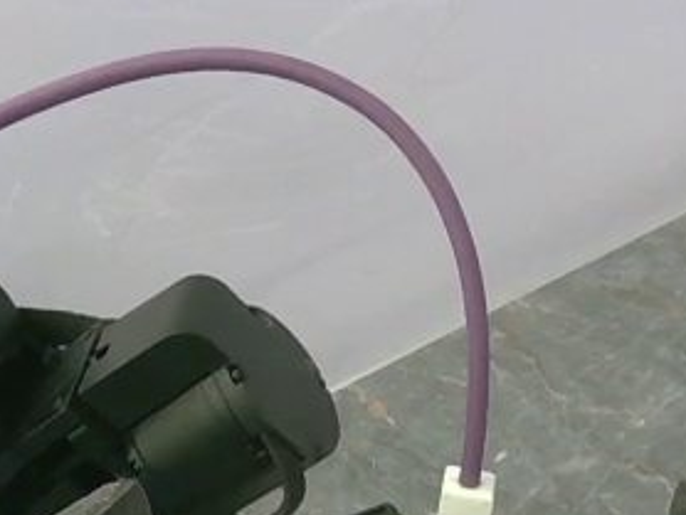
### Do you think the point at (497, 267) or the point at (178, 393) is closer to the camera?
point at (178, 393)

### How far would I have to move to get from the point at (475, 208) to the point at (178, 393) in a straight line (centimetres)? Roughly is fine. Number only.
50

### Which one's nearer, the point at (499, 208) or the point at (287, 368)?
point at (287, 368)

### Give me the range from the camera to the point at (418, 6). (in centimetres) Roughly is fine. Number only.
69

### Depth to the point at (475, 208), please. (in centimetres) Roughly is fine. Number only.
76

